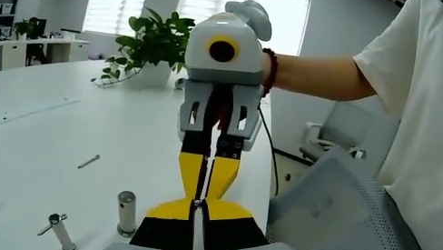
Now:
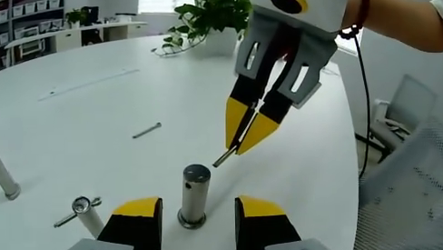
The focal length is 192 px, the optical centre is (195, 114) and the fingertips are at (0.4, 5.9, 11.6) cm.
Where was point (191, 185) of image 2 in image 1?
[124, 205]
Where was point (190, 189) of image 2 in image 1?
[123, 208]
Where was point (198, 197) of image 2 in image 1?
[129, 214]
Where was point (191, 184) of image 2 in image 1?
[124, 204]
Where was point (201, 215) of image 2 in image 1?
[133, 227]
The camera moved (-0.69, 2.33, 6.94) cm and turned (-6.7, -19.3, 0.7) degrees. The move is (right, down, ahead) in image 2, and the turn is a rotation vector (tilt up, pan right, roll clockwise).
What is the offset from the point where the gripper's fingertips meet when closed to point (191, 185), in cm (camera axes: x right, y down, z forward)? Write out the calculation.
Match in image 1: (124, 205)
Lens distortion: too large to triangulate
Estimated depth ≈ 12.4 cm
Right of the camera ≈ -0.3 cm
Down from the camera ≈ 4.8 cm
Offset = (right, down, depth) − fingertips = (-0.3, 4.8, 12.4) − (0.4, 5.9, 11.6) = (-0.7, -1.1, 0.8) cm
Between the fingers? maybe
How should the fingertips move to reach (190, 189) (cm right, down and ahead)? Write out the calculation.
Match in image 1: (123, 208)
Lens distortion: too large to triangulate
Estimated depth ≈ 12.7 cm
Right of the camera ≈ -0.4 cm
Down from the camera ≈ 5.2 cm
Offset = (right, down, depth) − fingertips = (-0.4, 5.2, 12.7) − (0.4, 5.9, 11.6) = (-0.8, -0.7, 1.1) cm
Between the fingers? maybe
